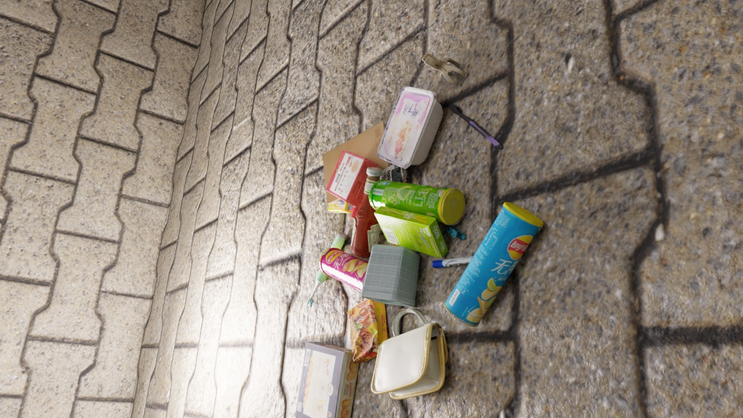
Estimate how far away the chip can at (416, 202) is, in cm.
108.9
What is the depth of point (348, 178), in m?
1.26
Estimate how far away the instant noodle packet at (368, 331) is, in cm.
116.3
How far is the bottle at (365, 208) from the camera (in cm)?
120.5
